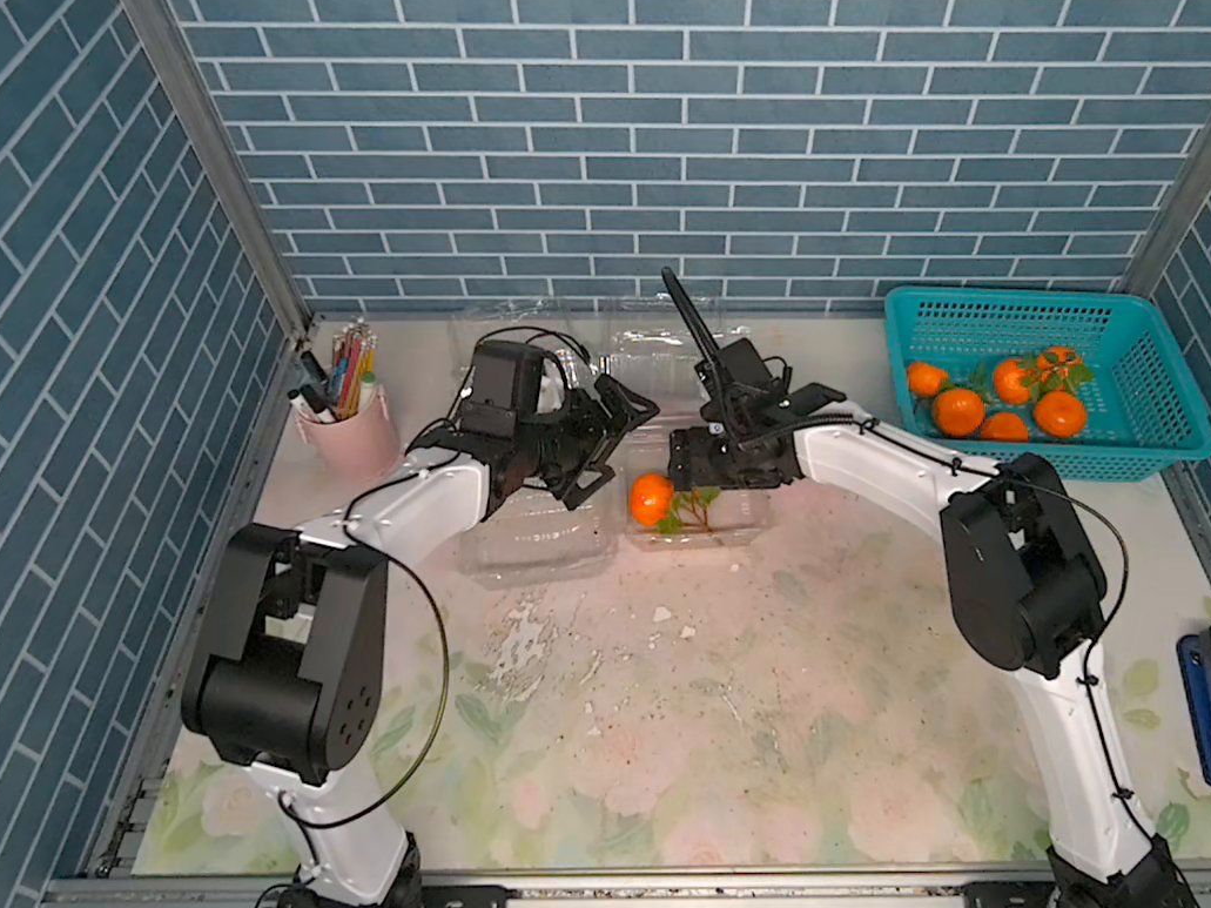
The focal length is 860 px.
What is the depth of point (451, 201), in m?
1.117
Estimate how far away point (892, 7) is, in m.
0.928
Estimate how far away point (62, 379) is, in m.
0.791
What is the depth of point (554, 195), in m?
1.114
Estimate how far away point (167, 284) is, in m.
0.972
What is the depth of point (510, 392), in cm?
75.6
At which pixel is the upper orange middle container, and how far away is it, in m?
(1010, 375), 1.096 m
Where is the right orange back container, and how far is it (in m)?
(1058, 414), 1.079 m
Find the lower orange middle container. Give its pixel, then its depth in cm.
(1061, 358), 110.4 cm
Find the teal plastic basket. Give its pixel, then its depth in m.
(1143, 418), 1.084 m
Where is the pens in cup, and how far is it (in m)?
(331, 392), 1.005 m
